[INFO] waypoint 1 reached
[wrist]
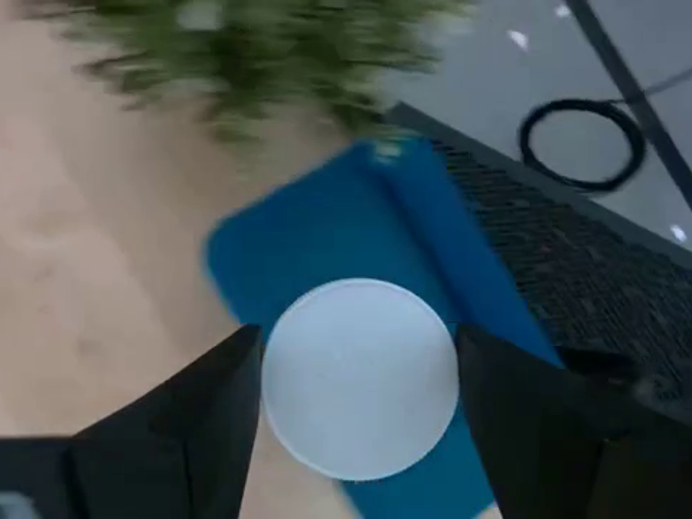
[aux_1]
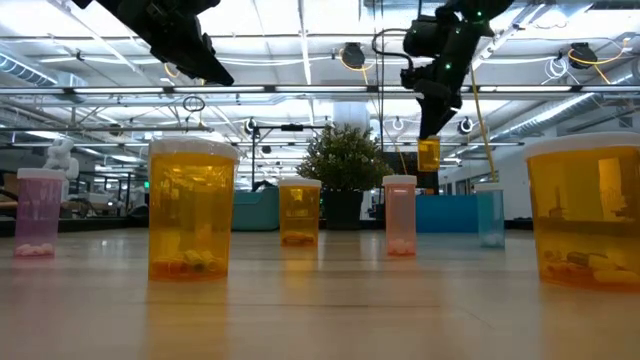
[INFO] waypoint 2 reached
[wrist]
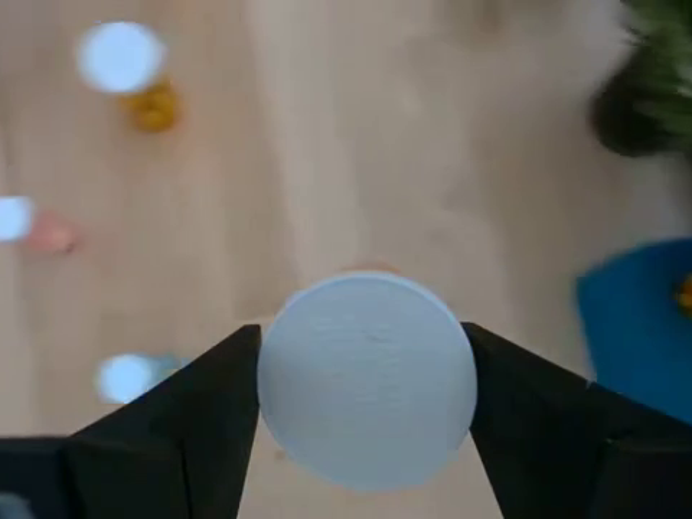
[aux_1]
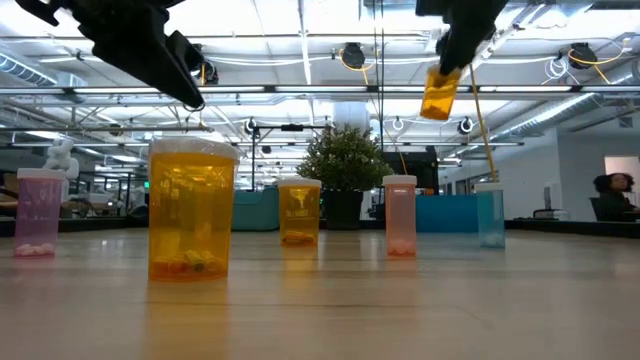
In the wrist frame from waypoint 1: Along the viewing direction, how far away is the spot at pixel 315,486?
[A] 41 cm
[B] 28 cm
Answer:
[B] 28 cm
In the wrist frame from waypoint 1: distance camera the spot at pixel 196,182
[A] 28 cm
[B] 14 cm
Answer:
[A] 28 cm
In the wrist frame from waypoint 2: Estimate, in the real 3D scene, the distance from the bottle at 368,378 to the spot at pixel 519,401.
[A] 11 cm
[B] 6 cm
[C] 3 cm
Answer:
[C] 3 cm
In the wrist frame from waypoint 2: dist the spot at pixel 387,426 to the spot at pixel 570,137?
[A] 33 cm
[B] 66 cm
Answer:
[A] 33 cm
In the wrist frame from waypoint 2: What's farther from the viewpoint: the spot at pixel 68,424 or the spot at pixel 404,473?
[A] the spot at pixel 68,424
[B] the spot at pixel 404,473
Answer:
[A] the spot at pixel 68,424
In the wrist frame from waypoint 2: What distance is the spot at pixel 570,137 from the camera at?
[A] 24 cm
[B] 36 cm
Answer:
[B] 36 cm
